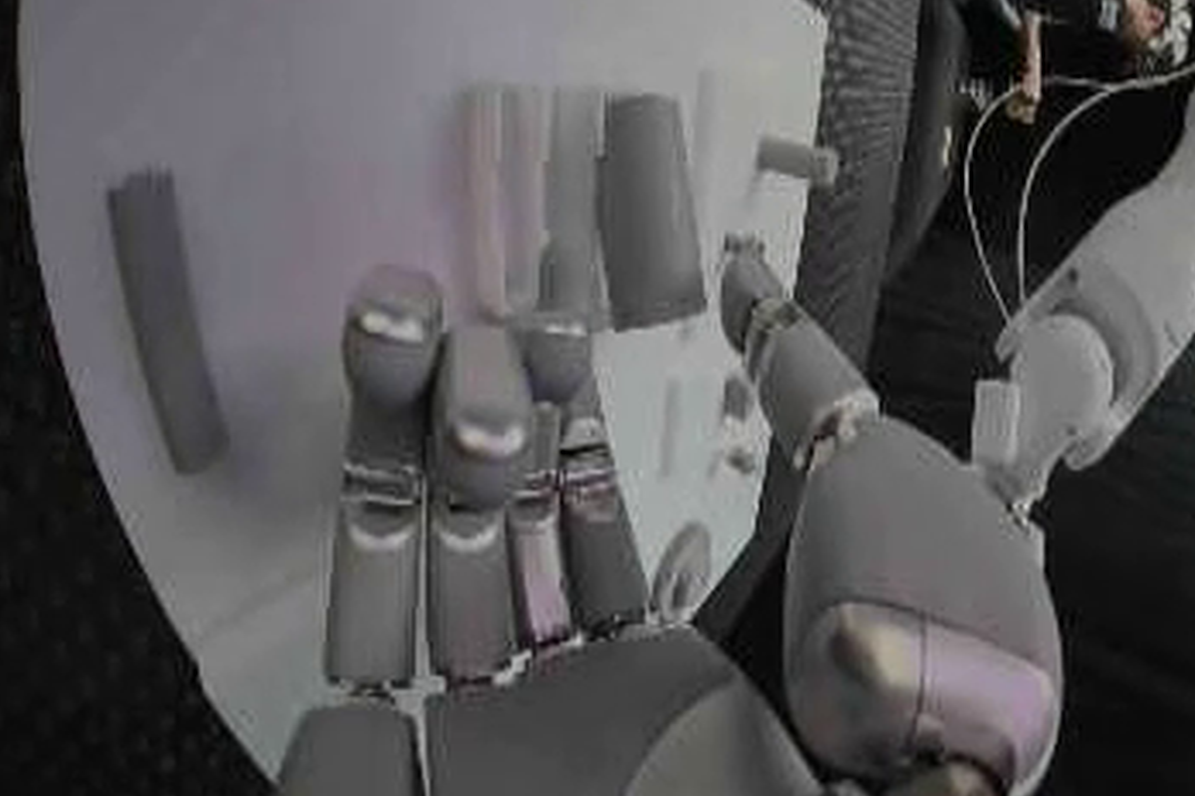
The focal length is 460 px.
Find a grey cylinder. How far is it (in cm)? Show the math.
Pixel: (650, 228)
Edges: (598, 216), (693, 204)
Size in pixels = sqrt((693 - 598)^2 + (216 - 204)^2) = 96 px
Actual size: about 3.1 cm
Distance = focal length * actual size / size in pixels = 460 * 3.1 / 96 = 14.9 cm
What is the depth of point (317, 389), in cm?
10.1
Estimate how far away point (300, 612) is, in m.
0.104
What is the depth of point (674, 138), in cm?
13.9
